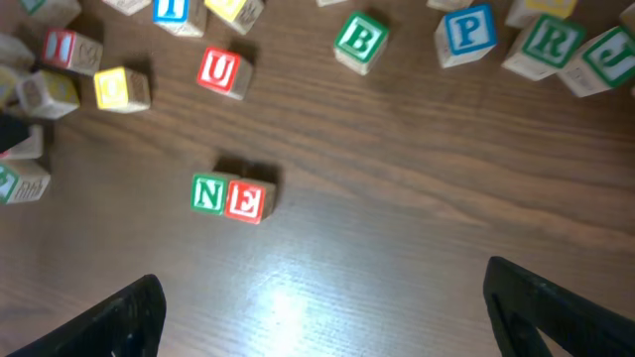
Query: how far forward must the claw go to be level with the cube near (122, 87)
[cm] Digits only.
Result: 20.2
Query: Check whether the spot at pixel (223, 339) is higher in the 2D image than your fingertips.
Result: no
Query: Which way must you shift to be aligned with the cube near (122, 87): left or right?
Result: left
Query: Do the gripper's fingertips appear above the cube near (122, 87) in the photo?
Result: no
